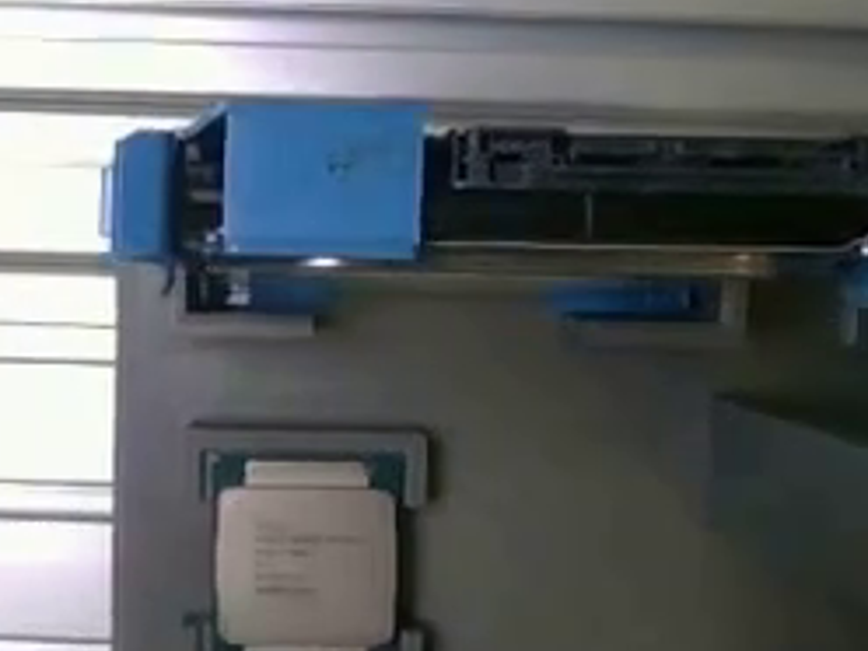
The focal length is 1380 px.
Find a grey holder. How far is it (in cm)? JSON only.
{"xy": [586, 519], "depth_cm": 33.5}
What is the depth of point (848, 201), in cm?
18.4
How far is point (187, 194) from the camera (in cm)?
18.6
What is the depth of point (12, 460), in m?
0.344
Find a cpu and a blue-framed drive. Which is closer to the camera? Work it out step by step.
Cpu: pixel (302, 565), depth ≈ 32.3 cm
Blue-framed drive: pixel (547, 190), depth ≈ 18.5 cm
Comparison: 18.5 < 32.3
Closer to the camera: blue-framed drive
